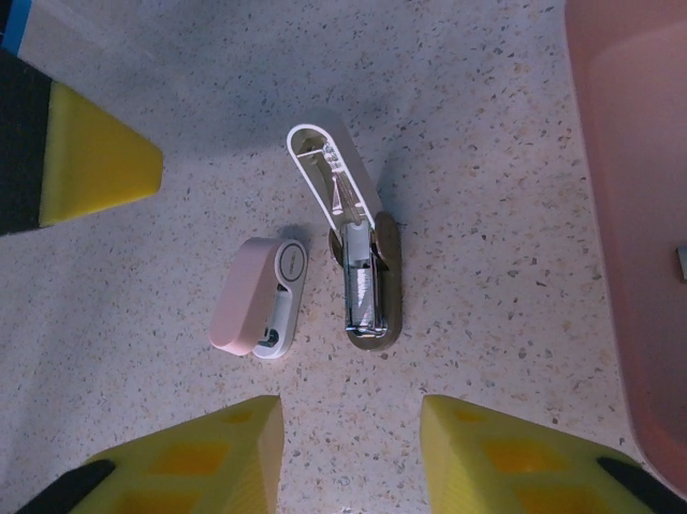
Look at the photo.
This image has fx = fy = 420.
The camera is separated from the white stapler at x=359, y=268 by 7.9 inches.
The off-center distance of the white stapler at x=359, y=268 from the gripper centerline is 0.2 inches right.
